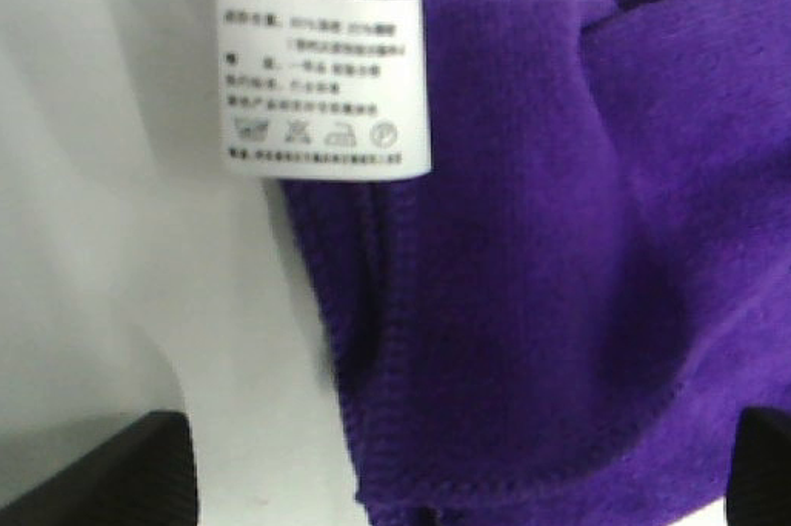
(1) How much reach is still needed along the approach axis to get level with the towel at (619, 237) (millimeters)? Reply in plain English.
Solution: Depth-wise, along the approach, the towel at (619, 237) lies in front of the fingers by 32 mm.
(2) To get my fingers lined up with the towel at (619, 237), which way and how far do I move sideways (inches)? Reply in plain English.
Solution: The TCP must translate sideways to align with the towel at (619, 237), by 1.2 in right.
